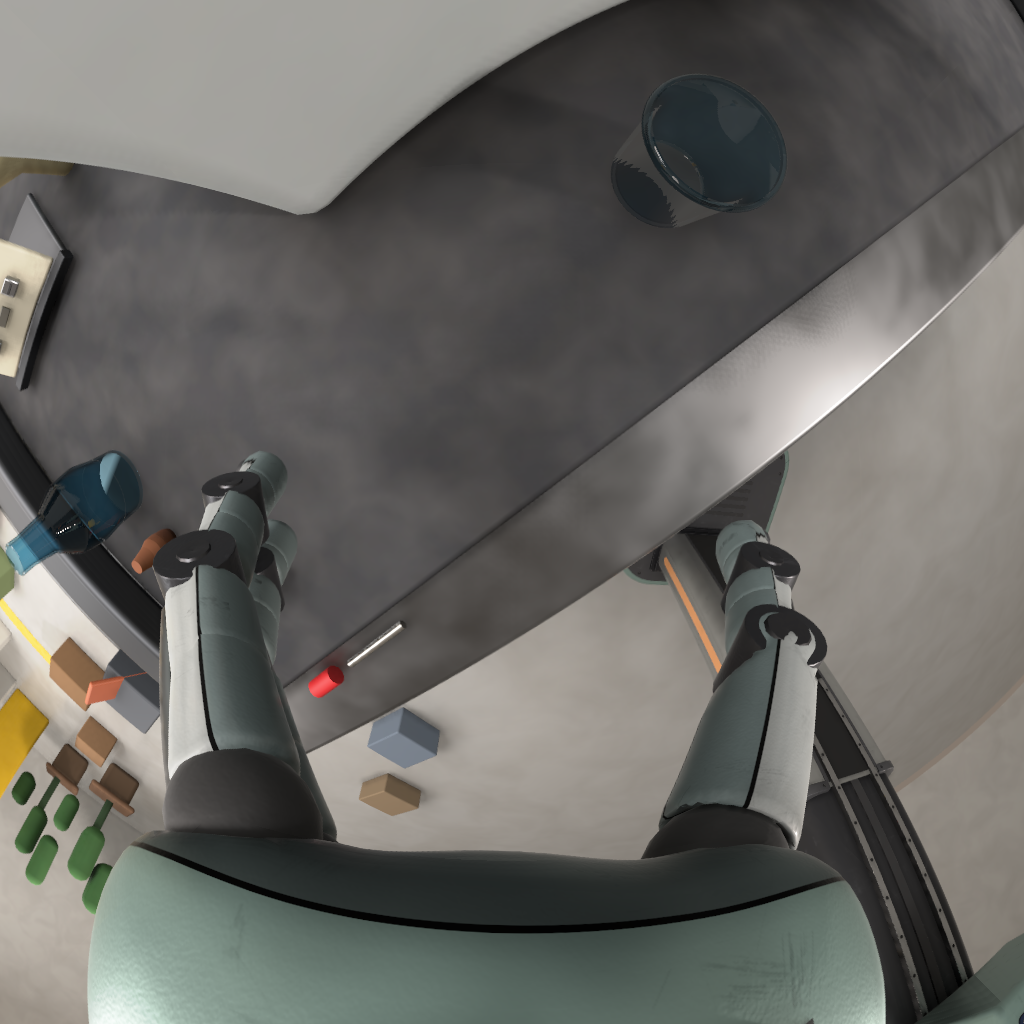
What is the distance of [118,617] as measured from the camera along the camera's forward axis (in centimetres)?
29.2

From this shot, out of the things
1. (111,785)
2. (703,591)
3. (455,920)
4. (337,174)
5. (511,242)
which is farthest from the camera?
(111,785)

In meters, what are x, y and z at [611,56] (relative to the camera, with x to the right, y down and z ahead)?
(0.059, -0.271, 0.159)

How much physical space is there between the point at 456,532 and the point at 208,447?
19.8cm

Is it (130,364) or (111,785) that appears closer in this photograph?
(130,364)

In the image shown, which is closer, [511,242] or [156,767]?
[511,242]

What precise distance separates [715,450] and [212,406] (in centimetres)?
35.9

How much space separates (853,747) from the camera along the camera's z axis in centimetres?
45.2

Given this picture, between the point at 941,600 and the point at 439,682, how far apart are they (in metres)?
2.631

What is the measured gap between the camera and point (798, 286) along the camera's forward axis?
0.728 feet

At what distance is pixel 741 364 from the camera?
0.861 feet

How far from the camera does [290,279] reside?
0.224m

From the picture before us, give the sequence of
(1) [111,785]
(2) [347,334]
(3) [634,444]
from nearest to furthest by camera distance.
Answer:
(2) [347,334] → (3) [634,444] → (1) [111,785]

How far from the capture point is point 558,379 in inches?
10.09

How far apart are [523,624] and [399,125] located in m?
0.360

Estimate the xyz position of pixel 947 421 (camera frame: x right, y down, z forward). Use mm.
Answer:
(1713, -356, 1120)

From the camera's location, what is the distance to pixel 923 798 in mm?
2559

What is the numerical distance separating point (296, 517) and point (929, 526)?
2236 mm

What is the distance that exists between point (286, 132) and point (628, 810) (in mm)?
2985

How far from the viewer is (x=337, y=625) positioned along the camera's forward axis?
344mm

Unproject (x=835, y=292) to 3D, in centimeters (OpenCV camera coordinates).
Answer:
(23.3, -15.8, 23.3)

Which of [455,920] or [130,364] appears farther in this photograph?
[130,364]

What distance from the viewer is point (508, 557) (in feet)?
1.083
